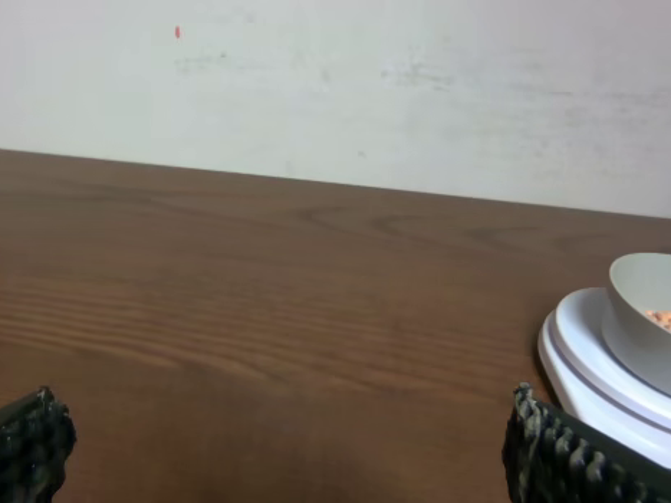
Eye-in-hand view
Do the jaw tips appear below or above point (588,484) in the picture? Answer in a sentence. In the picture, the jaw tips are above point (588,484).
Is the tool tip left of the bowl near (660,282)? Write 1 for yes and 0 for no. 1
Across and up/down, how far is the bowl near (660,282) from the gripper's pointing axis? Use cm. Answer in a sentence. Shift 26.3 centimetres right and 8.8 centimetres down.
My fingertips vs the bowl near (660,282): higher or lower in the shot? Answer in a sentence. The fingertips are lower in the shot.
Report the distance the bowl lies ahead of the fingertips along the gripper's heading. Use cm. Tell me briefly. 21.9 centimetres ahead.
